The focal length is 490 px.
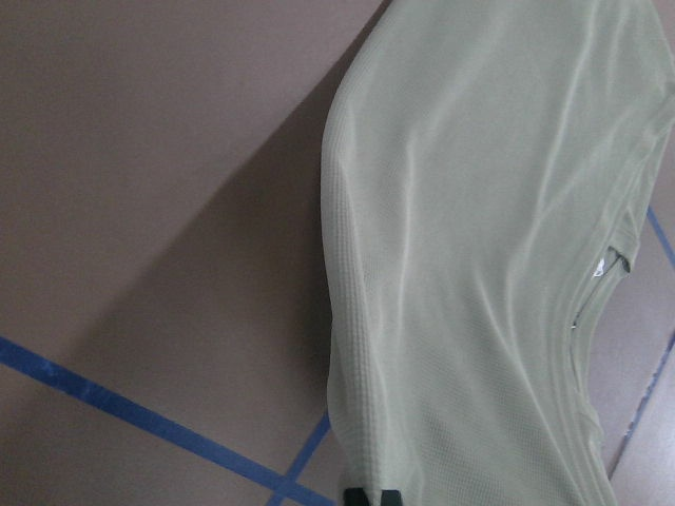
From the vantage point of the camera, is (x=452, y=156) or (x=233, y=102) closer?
(x=233, y=102)

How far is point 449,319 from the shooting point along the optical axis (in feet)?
1.108

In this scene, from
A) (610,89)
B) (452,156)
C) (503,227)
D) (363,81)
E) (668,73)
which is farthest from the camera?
(668,73)

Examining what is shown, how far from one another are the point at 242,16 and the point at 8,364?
0.201 m

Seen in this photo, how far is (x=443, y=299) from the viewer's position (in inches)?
13.26

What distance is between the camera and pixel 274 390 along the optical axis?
0.289 m

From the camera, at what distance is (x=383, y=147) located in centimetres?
30.6

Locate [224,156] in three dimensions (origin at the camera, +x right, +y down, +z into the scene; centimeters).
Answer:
(-6.0, -5.3, 25.9)

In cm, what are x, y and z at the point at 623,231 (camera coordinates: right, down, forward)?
(27.9, -2.4, 47.9)

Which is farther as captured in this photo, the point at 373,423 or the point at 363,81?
the point at 363,81

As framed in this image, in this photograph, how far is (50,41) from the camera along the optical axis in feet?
0.691

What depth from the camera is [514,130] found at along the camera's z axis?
0.377 m

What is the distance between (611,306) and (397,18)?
357 mm

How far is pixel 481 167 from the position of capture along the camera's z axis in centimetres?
36.3

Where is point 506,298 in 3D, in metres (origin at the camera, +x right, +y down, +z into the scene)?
(0.129, 0.033, 0.374)

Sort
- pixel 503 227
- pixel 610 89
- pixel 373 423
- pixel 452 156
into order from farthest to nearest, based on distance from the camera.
pixel 610 89 → pixel 503 227 → pixel 452 156 → pixel 373 423

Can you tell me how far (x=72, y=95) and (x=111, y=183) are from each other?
0.136 feet

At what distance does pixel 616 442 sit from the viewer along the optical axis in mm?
536

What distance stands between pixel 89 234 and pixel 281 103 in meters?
0.121

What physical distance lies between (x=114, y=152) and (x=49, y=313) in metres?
0.080

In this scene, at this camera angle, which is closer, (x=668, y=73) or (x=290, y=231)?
(x=290, y=231)

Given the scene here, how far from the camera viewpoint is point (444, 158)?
1.114 ft

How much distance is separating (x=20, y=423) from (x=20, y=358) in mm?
29
